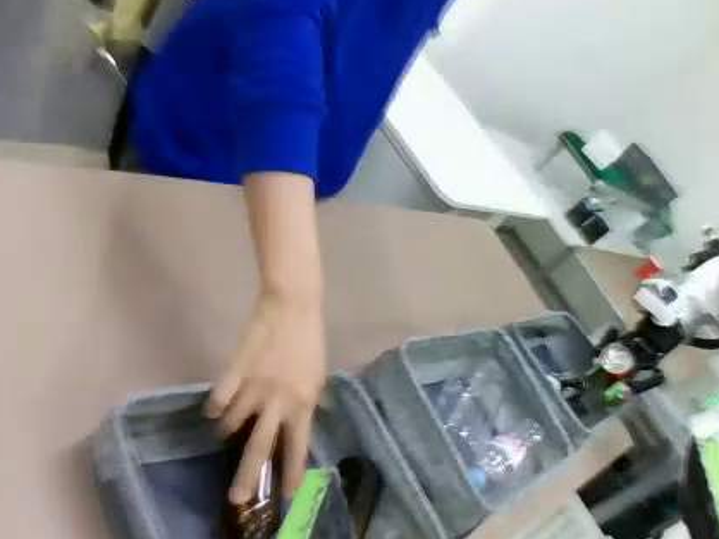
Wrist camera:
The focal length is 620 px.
point x=296, y=439 depth (from camera) (centimetres):
52
point x=561, y=357 depth (centimetres):
115
which farther point x=370, y=284 vs point x=135, y=422:
point x=370, y=284
camera-to-point x=332, y=186 distance (centimetres):
103
est. distance point x=370, y=284 to point x=296, y=439 (centimetres):
44
point x=544, y=76 camera distance (centimetres):
266
depth to point x=234, y=383 (centimetres):
50
